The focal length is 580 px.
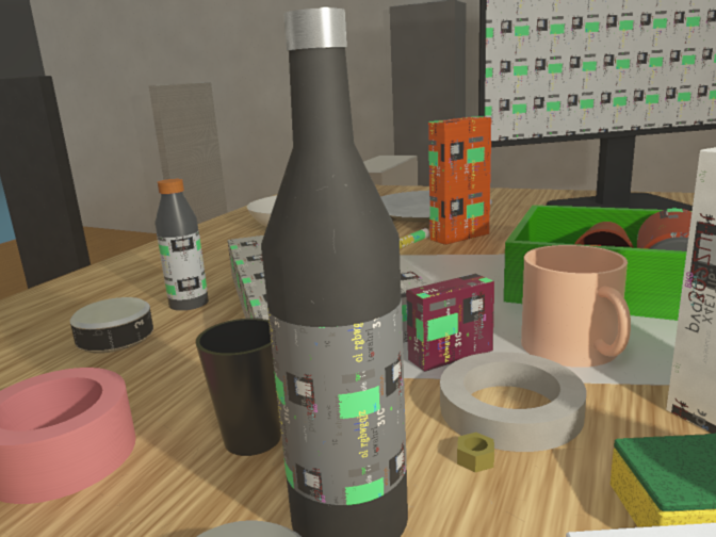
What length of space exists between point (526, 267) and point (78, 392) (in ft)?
1.361

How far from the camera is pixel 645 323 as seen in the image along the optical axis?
2.066 feet

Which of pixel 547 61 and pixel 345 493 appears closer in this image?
pixel 345 493

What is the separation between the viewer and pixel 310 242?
0.941 ft

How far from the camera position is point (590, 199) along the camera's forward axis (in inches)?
45.50

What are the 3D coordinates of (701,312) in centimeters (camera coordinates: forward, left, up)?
(43.0, -25.0, -3.2)

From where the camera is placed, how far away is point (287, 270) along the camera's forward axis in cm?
29.3

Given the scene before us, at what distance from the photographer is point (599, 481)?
1.309 ft

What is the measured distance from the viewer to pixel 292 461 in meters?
0.339

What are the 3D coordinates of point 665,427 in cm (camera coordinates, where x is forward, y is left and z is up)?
(45.3, -23.6, -12.2)

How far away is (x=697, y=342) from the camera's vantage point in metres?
0.437

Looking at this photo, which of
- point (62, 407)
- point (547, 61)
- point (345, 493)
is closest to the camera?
point (345, 493)

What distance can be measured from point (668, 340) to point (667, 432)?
0.555 ft

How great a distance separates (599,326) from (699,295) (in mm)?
115

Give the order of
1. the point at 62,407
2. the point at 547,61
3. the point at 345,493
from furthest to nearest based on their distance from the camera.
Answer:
the point at 547,61 > the point at 62,407 > the point at 345,493

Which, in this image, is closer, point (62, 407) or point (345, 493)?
point (345, 493)

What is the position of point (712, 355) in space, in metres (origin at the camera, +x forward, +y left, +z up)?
(0.429, -0.257, -0.063)

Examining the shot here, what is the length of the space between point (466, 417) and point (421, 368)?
11.4 centimetres

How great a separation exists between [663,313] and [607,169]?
0.527 metres

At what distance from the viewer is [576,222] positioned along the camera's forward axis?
0.827m

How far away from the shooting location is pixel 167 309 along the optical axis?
742 millimetres

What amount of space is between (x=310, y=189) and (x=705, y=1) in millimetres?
1043
